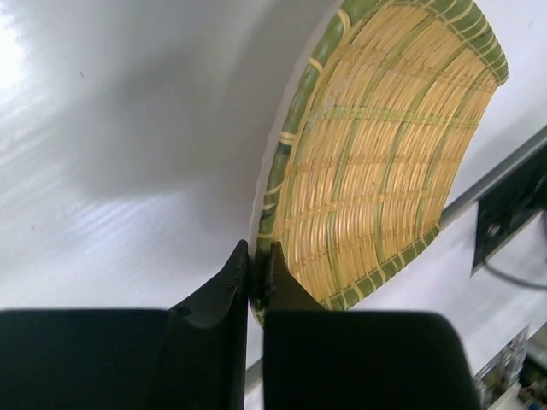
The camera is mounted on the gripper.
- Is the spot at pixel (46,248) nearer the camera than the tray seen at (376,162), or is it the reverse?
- the spot at pixel (46,248)
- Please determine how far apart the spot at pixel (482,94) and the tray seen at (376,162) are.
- 9.8 centimetres
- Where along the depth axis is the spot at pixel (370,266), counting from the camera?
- 21.7 centimetres
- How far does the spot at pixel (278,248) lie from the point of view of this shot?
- 13.1 centimetres
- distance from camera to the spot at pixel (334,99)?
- 15.0 centimetres
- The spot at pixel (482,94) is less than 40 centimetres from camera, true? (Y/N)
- Y
